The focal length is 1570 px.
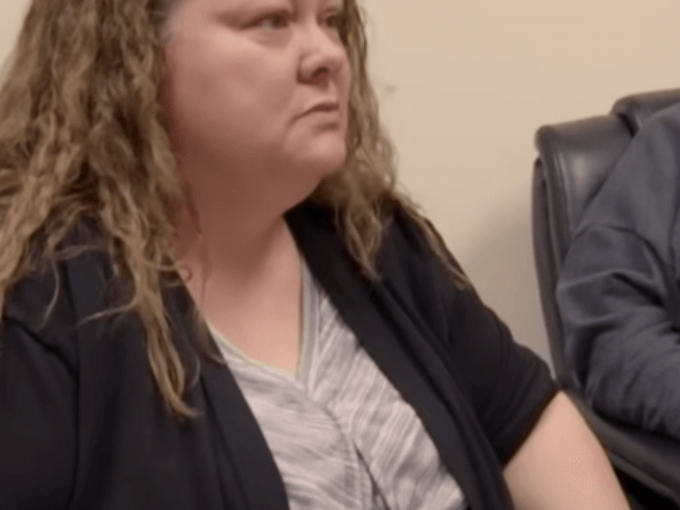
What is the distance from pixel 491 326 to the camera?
4.94 ft

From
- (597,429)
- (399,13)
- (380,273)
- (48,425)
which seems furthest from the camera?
(399,13)

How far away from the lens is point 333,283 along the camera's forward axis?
1414mm

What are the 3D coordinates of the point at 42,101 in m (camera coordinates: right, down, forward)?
(-0.24, -0.12, 1.32)

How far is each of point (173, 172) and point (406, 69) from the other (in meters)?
0.89

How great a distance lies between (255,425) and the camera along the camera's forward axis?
1.25m

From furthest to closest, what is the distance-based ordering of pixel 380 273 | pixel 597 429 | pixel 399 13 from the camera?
1. pixel 399 13
2. pixel 597 429
3. pixel 380 273

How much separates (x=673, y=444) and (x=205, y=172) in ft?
2.09

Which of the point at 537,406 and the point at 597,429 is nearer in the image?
the point at 537,406

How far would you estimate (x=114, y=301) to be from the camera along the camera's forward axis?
1.23 meters

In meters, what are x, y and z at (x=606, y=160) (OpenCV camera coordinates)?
(0.34, -0.12, 1.99)

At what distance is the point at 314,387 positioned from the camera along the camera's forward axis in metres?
1.33

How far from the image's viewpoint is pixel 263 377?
1.30 m

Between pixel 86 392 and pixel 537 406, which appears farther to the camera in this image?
pixel 537 406

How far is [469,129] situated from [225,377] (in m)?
0.99

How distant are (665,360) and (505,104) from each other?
573 millimetres

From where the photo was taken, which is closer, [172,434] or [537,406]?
[172,434]

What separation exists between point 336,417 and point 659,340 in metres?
0.59

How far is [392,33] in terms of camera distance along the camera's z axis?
2.12 m

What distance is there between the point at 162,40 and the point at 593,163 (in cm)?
82

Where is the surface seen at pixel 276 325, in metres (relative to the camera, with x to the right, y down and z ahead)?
(-0.05, 0.06, 1.37)

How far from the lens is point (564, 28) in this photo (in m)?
2.19

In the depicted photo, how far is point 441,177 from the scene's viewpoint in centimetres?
218
